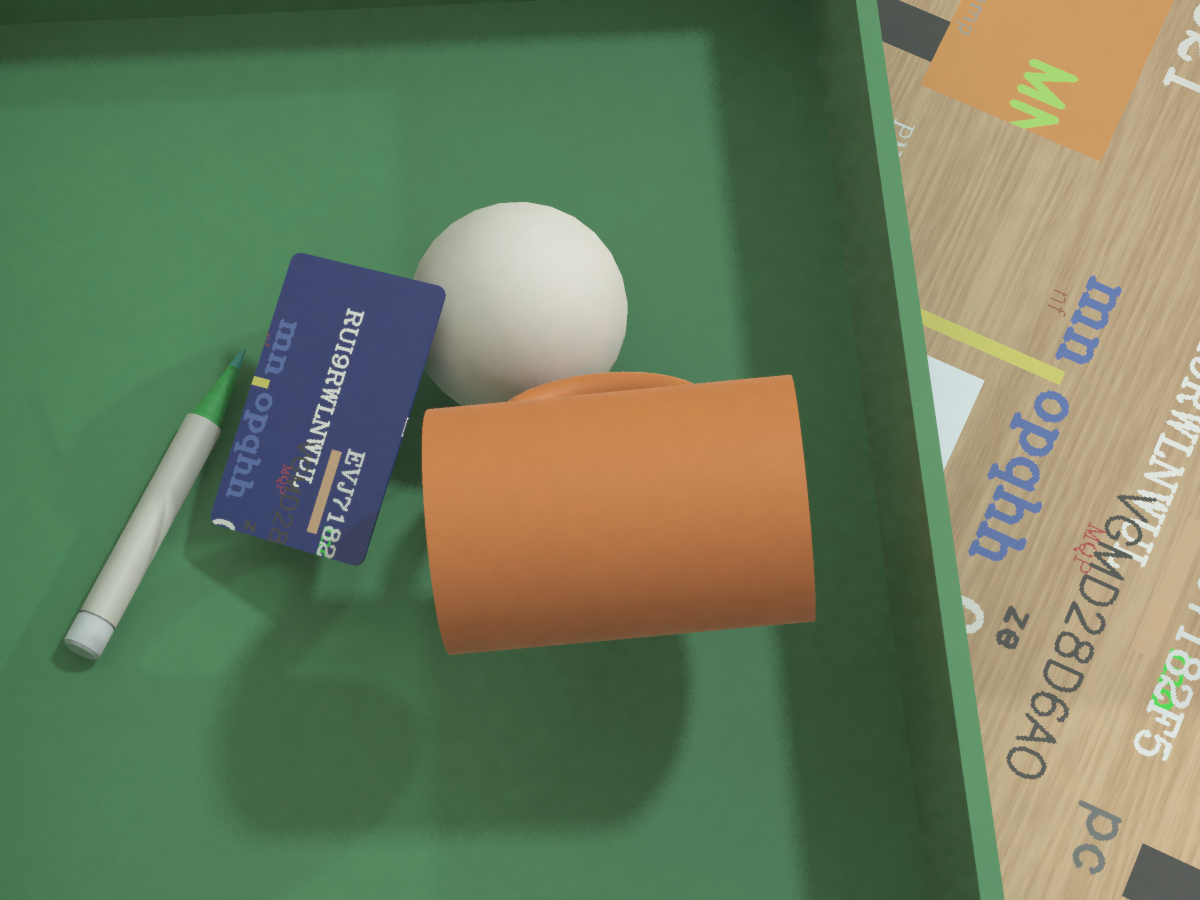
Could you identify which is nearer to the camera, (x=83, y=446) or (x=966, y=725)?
(x=966, y=725)

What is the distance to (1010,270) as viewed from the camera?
0.813 m

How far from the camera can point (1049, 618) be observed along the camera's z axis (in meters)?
0.768

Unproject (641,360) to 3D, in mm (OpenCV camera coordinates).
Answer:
(13, -28, 791)

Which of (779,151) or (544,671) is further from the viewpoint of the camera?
(779,151)

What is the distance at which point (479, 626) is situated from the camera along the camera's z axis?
661mm

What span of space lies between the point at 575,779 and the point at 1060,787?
0.146 m

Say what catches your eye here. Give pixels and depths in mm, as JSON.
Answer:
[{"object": "mug", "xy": [617, 511], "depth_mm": 648}, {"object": "ball", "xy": [521, 302], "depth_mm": 726}]

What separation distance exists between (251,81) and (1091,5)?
0.940 feet

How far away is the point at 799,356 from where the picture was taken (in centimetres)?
79.4

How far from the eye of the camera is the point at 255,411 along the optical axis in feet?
2.456

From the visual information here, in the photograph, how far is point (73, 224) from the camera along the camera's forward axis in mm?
801

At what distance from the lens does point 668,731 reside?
745 millimetres

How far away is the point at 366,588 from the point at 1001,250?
0.236 m

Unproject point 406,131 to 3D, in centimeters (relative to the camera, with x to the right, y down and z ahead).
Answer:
(-6.4, -10.5, 81.9)

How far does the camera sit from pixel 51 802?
72.9 cm

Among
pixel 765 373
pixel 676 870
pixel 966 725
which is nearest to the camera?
pixel 966 725

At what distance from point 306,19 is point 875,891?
34.3 cm
